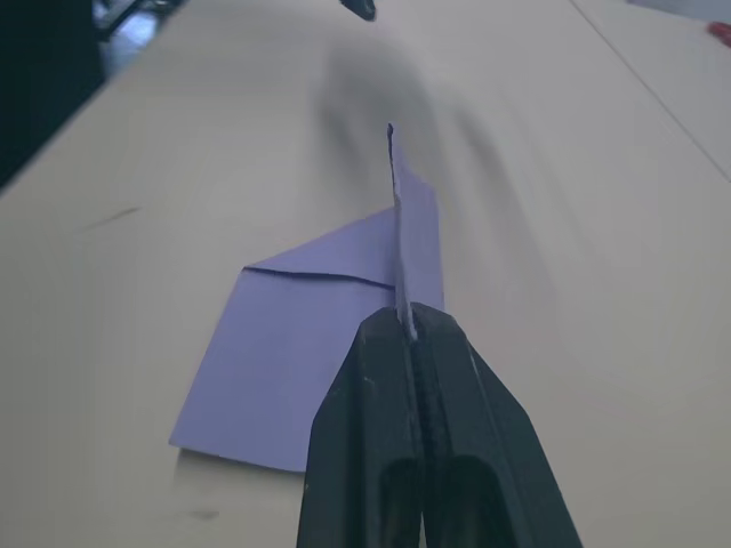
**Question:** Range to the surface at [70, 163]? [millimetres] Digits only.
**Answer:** 167

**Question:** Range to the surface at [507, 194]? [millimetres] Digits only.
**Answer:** 213

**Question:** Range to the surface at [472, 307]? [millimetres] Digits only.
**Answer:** 167

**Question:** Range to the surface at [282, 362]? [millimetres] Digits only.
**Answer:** 136

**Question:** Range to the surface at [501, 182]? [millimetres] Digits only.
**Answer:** 219

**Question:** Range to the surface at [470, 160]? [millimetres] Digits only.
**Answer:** 223

